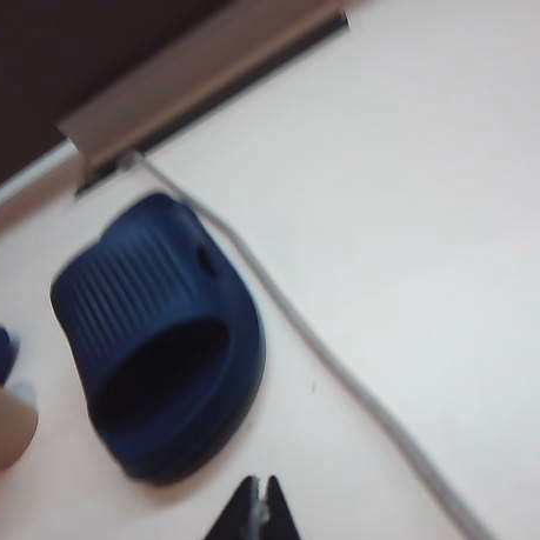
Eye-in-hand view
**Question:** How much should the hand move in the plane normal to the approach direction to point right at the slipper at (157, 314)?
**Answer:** Left: 8cm; down: 9cm.

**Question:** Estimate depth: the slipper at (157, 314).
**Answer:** 30cm.

